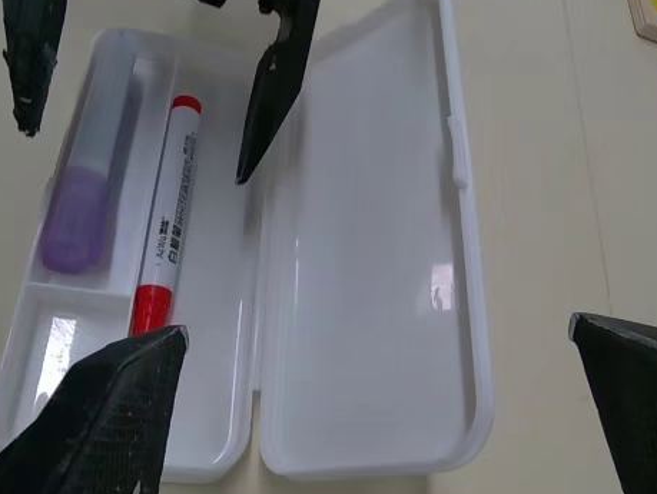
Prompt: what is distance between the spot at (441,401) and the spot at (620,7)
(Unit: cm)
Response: roughly 42.6 centimeters

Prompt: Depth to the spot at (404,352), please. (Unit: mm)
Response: I'd estimate 180 millimeters.

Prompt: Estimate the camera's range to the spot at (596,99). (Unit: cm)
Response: 39.2 centimeters from the camera.

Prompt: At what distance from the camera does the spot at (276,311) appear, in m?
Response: About 0.232 meters from the camera.

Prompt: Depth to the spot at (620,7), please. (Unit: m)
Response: 0.457 meters, roughly.

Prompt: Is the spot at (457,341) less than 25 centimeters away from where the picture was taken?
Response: yep

